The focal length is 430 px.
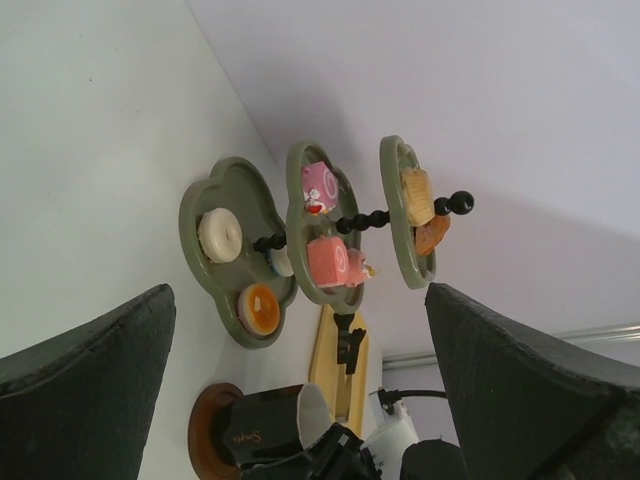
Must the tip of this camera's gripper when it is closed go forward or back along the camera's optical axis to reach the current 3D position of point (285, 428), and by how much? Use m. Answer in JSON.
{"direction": "forward", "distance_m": 0.262}

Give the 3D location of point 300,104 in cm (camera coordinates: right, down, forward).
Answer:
(-3.4, -22.9, 72.7)

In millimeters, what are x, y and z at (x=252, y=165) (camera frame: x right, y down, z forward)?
(-108, -118, 678)

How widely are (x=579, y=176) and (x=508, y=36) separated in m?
0.286

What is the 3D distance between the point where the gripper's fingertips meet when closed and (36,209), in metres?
0.302

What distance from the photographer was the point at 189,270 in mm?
507

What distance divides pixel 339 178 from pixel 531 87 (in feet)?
1.053

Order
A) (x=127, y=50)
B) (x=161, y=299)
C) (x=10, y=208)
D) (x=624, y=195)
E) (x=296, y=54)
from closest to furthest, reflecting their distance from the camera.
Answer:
(x=161, y=299)
(x=10, y=208)
(x=127, y=50)
(x=296, y=54)
(x=624, y=195)

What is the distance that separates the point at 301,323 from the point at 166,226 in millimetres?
341

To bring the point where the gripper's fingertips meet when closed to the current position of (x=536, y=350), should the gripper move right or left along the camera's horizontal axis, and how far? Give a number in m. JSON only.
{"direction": "right", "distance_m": 0.050}

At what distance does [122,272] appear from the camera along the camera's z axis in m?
0.412

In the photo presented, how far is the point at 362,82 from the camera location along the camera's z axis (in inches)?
27.02

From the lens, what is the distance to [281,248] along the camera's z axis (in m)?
0.635

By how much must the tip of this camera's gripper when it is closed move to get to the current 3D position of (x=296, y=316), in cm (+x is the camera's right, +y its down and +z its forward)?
(-3.4, 11.4, 59.3)

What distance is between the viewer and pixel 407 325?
1.083 m

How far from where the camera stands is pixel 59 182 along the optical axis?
36.9 cm

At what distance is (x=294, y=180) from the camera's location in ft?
1.651

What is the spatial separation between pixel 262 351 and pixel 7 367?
557 mm

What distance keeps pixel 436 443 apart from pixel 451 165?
0.543 m

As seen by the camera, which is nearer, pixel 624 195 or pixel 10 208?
pixel 10 208

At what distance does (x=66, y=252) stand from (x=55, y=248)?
11 millimetres

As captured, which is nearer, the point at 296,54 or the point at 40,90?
the point at 40,90

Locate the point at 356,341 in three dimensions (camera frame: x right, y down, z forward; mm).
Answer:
(74, 209, 889)

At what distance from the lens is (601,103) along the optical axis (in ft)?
2.152

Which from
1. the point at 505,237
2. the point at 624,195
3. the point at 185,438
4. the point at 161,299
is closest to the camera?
the point at 161,299

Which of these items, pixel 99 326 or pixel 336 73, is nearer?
pixel 99 326

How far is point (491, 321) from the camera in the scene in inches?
4.08
